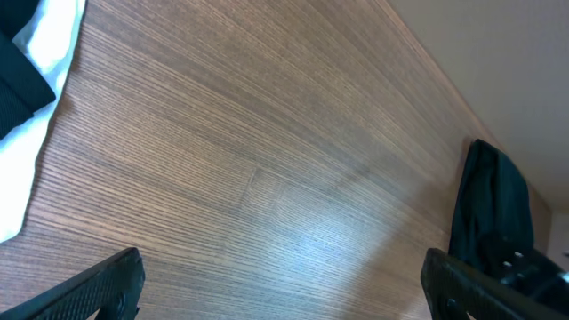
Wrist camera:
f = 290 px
Distance between end-effector fingertips and the dark cloth seen at x=27, y=93? (in centimetres) A rough figure will do. Digits only.
17
